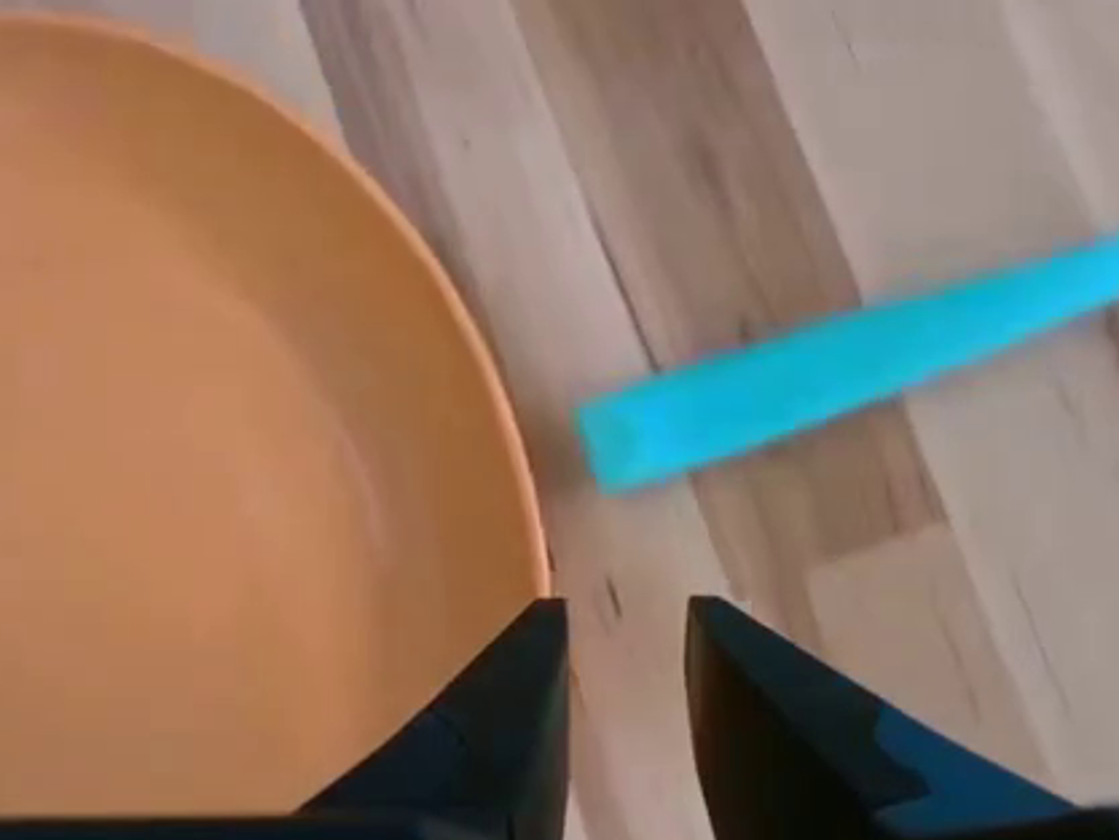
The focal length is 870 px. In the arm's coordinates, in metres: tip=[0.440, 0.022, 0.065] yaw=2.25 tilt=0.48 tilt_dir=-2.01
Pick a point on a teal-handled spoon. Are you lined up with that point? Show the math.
Teal-handled spoon: pixel (886, 334)
Going straight down, the gripper lands at: (681, 601)
Gap right in the image ≈ 0.039 m
Gap up in the image ≈ 0.050 m
Image right, in the arm's axes = (cos(yaw), sin(yaw)) = (cos(2.25), sin(2.25)) = (-0.628, 0.778)
Image up, in the arm's axes = (-sin(yaw), cos(yaw)) = (-0.778, -0.628)
Move = gap right × image right + gap up × image up = 0.039 × (-0.628, 0.778) + 0.050 × (-0.778, -0.628) = (-0.063, -0.001) m
Target = tip + move = (0.440, 0.022) + (-0.063, -0.001) = (0.377, 0.021) m
Length of the move = √((-0.063)² + (-0.001)²) = 0.063 m
Lined up (within 0.02 m)? 0.063 ≥ 0.02, so no
